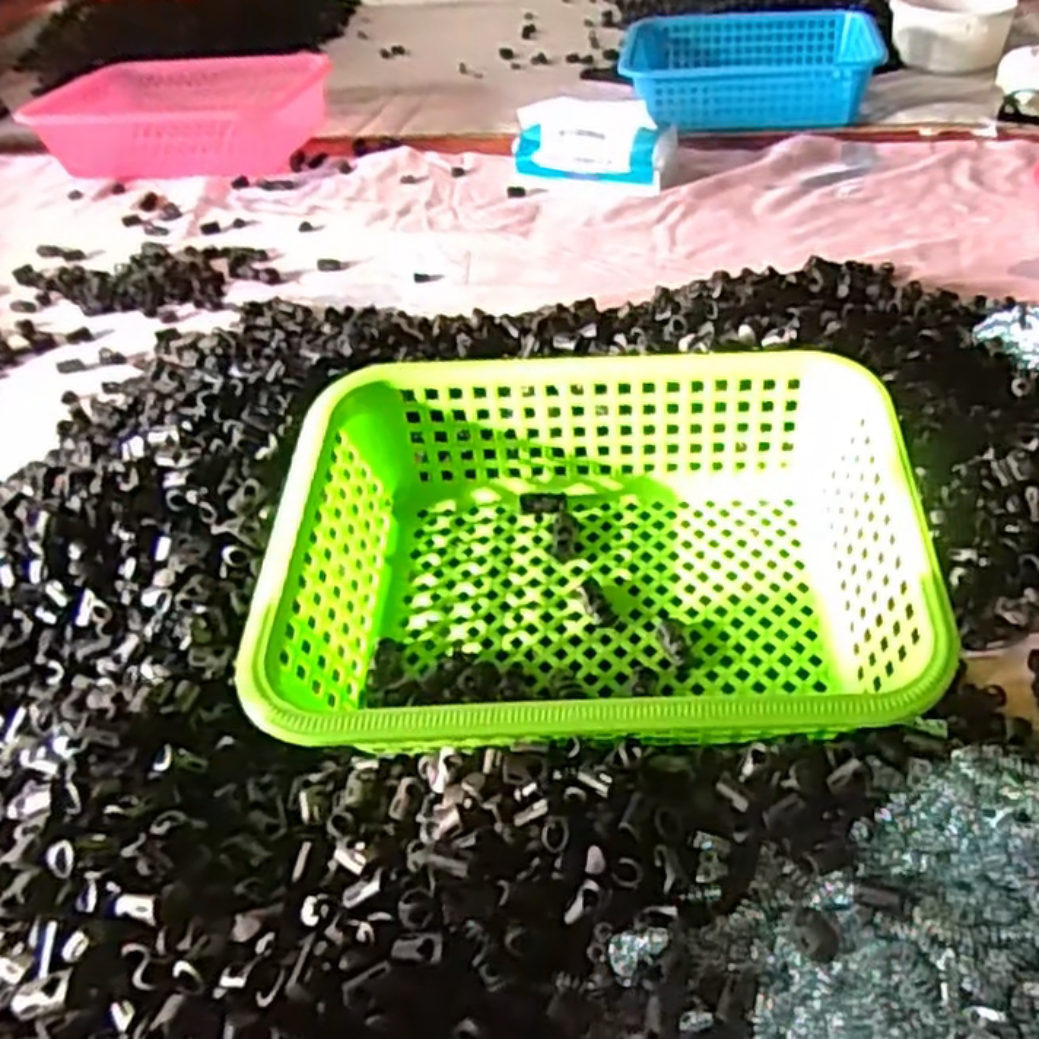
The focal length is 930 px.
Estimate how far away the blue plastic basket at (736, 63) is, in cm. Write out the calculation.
Endpoints: (617, 68), (886, 58)
Real size ≈ 33.2 cm
Apparent size = √((886 − 617)² + (68 − 58)²) = 269 px
Depth = focal length × real size / apparent size = 930 × 33.2 / 269 = 114.8 cm
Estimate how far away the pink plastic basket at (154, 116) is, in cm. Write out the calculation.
Endpoints: (15, 118), (326, 104)
Real size ≈ 37.3 cm
Apparent size = √((326 − 15)² + (118 − 104)²) = 311 px
Depth = focal length × real size / apparent size = 930 × 37.3 / 311 = 111.5 cm
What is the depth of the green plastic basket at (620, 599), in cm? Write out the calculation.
Endpoints: (234, 660), (959, 634)
Real size ≈ 36.1 cm
Apparent size = √((959 − 234)² + (660 − 634)²) = 725 px
Depth = focal length × real size / apparent size = 930 × 36.1 / 725 = 46.3 cm
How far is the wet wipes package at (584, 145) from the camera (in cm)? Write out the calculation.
Endpoints: (516, 136), (676, 149)
Real size ≈ 16.9 cm
Apparent size = √((676 − 516)² + (149 − 136)²) = 161 px
Depth = focal length × real size / apparent size = 930 × 16.9 / 161 = 97.6 cm
